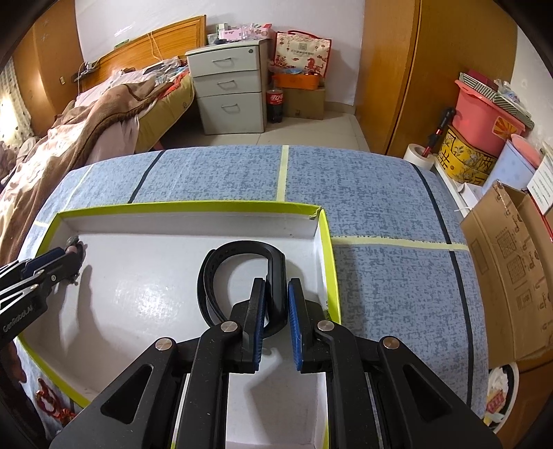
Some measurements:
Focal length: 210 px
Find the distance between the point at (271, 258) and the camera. approx. 0.127 m
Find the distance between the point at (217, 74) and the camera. approx. 0.856 m
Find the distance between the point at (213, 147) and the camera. approx. 0.221 m
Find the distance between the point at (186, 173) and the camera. approx. 0.196 m
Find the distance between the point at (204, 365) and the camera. approx. 0.054 m
